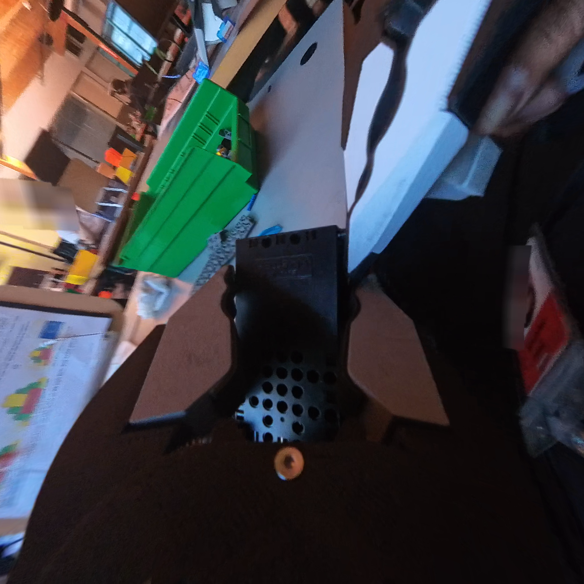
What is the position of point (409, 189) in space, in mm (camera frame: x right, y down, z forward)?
(44, -38, 91)

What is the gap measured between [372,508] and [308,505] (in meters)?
0.011

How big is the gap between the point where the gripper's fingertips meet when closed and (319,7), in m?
0.561

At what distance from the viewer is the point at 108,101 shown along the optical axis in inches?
192.73

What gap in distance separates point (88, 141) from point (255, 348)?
6.971m

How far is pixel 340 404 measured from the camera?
7.8 cm

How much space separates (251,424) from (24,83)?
735.4 cm

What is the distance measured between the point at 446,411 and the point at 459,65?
0.321 feet

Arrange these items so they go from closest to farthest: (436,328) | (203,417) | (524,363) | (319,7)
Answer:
(203,417), (524,363), (436,328), (319,7)

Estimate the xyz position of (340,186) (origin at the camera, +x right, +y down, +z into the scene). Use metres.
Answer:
(0.047, -0.102, 0.235)

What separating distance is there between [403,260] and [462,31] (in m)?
0.124

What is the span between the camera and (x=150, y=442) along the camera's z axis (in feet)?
0.186

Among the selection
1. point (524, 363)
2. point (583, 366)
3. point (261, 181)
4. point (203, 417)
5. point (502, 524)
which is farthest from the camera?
point (261, 181)

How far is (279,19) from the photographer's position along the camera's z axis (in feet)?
1.457

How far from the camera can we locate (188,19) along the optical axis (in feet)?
8.412

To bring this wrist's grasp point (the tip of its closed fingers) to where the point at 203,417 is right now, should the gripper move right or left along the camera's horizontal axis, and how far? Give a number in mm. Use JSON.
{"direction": "left", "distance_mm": 23}

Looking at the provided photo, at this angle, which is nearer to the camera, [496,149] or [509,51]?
[509,51]

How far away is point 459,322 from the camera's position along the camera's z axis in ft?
0.466

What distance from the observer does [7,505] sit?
330mm

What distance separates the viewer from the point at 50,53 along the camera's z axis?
4430 mm

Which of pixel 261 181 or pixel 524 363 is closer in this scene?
pixel 524 363

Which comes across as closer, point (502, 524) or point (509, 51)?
point (502, 524)

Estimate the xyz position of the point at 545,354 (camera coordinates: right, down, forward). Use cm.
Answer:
(10.5, 2.6, 10.1)

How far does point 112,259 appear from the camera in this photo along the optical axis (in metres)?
1.804

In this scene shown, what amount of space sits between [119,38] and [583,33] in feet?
21.654

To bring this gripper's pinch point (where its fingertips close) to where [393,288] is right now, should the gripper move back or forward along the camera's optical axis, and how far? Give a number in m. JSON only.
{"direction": "forward", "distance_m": 0.025}

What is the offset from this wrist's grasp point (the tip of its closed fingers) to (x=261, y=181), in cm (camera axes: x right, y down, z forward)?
(-4.5, -14.9, 21.1)
